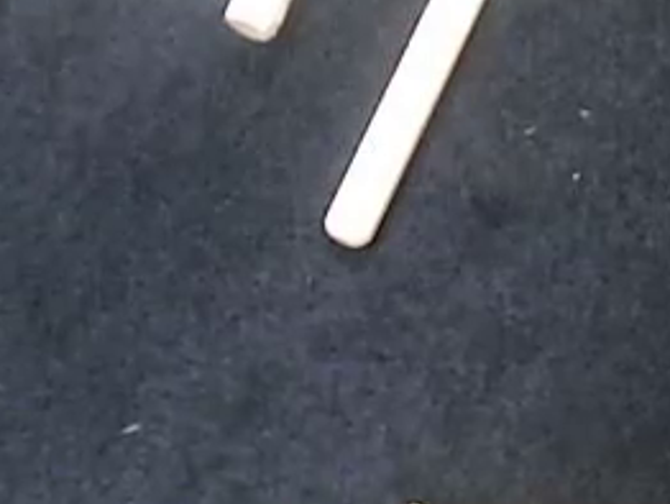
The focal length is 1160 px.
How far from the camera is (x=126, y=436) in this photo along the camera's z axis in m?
0.152

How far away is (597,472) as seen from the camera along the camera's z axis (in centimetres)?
15.1

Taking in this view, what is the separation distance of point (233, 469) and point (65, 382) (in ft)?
0.080

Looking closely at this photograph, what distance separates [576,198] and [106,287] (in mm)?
64

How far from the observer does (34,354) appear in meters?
0.154

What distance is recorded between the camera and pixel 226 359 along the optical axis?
0.504 ft

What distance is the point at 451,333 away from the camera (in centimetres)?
15.3

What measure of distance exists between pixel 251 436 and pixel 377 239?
3.1 cm

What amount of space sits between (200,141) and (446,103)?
0.033 m

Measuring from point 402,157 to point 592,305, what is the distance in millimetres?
32

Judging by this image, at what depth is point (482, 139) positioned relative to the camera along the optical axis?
158 millimetres

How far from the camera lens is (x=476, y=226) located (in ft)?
0.511

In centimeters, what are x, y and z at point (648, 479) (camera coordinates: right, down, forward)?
(4.2, 3.0, 15.1)

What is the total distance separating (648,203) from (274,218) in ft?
0.166

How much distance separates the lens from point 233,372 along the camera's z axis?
153 millimetres

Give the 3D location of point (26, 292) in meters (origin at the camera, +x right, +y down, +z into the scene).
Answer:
(-0.039, 0.006, 0.155)

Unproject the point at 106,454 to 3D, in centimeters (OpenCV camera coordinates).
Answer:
(-2.9, 2.6, 15.2)

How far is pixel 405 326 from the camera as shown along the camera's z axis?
15.3cm
